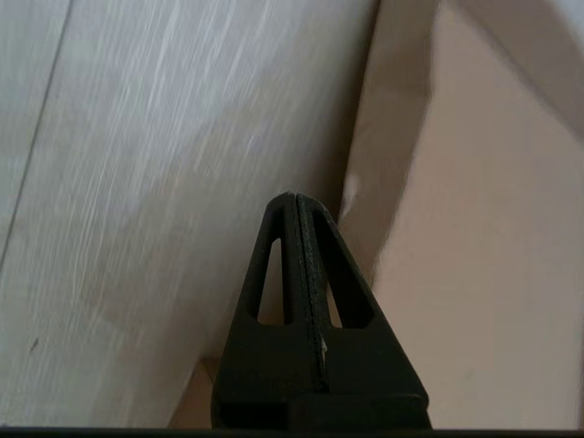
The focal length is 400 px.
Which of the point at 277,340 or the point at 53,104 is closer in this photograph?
the point at 277,340

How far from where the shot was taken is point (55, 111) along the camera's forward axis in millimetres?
165

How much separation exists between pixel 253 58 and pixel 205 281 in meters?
0.128

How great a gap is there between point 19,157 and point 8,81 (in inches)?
1.25

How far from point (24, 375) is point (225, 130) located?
0.556 feet

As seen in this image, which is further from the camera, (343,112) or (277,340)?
(343,112)

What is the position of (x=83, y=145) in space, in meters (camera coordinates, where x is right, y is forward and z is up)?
(-0.096, 0.175, 0.034)

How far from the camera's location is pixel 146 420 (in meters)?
0.247

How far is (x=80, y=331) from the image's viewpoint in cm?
20.6

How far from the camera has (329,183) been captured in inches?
10.09

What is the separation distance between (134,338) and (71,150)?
0.114m

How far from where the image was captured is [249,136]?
0.215 metres

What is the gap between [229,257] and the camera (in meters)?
0.237

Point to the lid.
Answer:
[479, 243]

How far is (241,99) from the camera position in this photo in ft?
0.672

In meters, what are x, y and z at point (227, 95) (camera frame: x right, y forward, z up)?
(-0.033, 0.200, 0.063)

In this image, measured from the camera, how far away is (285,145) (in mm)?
228

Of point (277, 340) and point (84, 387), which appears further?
point (84, 387)
